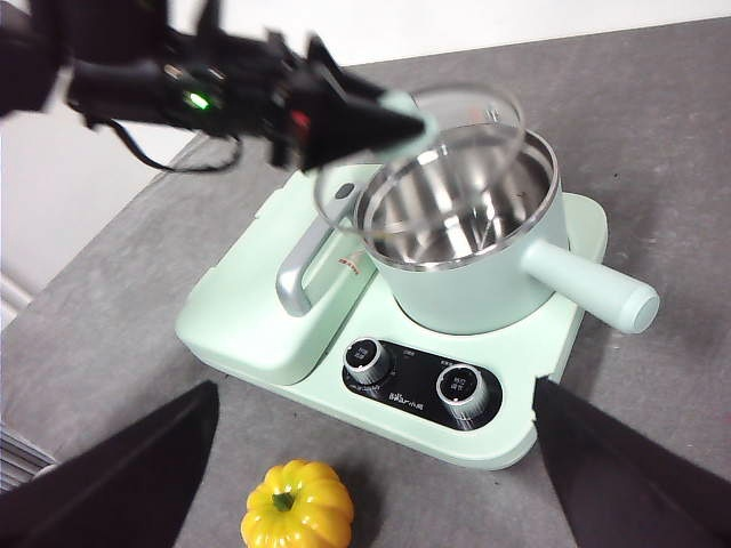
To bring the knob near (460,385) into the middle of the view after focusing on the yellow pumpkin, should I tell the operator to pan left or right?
right
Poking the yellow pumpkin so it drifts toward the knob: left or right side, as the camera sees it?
left
